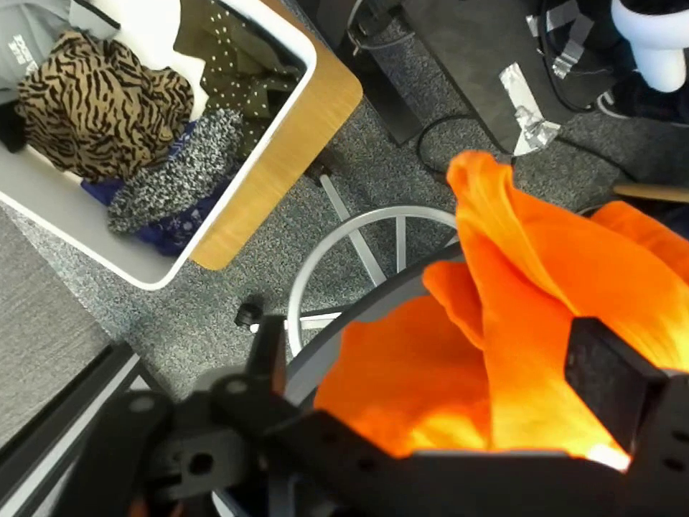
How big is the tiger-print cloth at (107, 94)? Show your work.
Physical span ~ 16.4 cm
Endpoints: (68, 170), (131, 51)
Span in the image = sqrt((131 - 68)**2 + (170 - 51)**2) = 135 px
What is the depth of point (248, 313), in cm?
137.7
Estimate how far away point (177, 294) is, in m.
1.385
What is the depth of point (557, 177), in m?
1.382
